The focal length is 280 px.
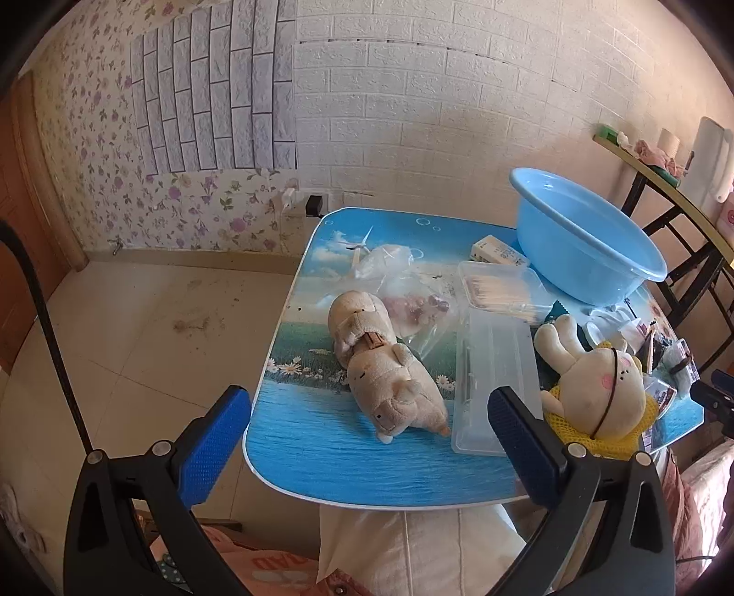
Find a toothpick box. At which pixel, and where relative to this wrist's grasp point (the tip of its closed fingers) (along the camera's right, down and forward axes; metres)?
(500, 287), offset (0.121, -0.053, 0.108)

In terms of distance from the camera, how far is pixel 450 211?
0.812m

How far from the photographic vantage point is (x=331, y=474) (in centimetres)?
15.3

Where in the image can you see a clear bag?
[404, 294]

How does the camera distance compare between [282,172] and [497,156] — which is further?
[282,172]

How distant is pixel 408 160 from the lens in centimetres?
71.1

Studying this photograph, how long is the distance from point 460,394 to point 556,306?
0.160m

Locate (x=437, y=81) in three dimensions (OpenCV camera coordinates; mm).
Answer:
(173, -570, 529)

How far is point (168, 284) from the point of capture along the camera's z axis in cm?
100.9

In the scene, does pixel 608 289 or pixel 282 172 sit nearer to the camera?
pixel 608 289

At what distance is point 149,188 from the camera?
79.8cm

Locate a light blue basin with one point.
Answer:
(583, 239)

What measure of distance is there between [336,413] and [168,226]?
119.0cm

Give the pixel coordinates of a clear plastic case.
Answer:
(493, 385)

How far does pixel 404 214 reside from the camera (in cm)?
38.1

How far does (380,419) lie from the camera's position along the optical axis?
0.155 metres

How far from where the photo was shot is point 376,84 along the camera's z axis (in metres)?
0.556

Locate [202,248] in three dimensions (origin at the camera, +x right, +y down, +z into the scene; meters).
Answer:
(-0.701, -0.245, 1.019)

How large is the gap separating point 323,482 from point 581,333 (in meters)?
0.273

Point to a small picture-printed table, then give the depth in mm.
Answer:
(321, 463), 158 mm

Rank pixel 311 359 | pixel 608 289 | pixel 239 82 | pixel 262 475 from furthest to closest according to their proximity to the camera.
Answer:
pixel 239 82 → pixel 608 289 → pixel 311 359 → pixel 262 475

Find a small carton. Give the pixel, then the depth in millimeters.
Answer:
(498, 252), 290 millimeters

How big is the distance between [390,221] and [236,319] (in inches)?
30.03
